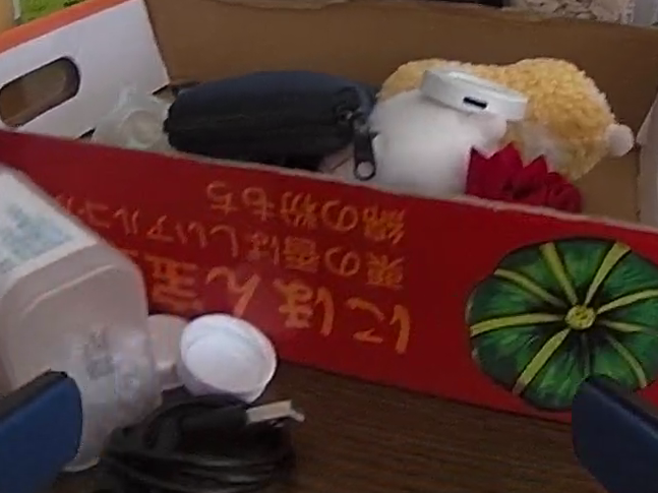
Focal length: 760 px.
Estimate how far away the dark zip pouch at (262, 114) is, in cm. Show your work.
Physical size ≈ 7.1 cm
Opposite edges: (173, 102), (369, 130)
Size in pixels = sqrt((369 - 173)^2 + (130 - 102)^2) = 198 px
Depth = focal length * physical size / size in pixels = 760 * 7.1 / 198 = 27.3 cm
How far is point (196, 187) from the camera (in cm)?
21.6
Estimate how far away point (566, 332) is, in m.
0.195
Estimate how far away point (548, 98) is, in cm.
29.5
